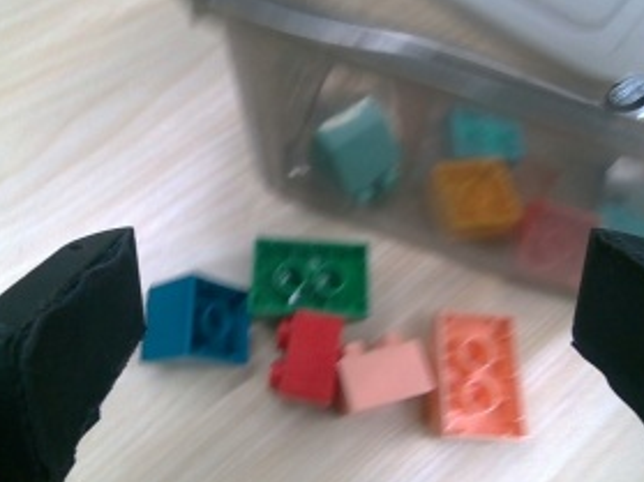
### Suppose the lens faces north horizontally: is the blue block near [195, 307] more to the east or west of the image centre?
West

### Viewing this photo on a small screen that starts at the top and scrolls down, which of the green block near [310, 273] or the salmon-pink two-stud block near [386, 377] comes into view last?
The salmon-pink two-stud block

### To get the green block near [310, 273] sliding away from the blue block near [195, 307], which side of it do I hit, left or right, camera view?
Left

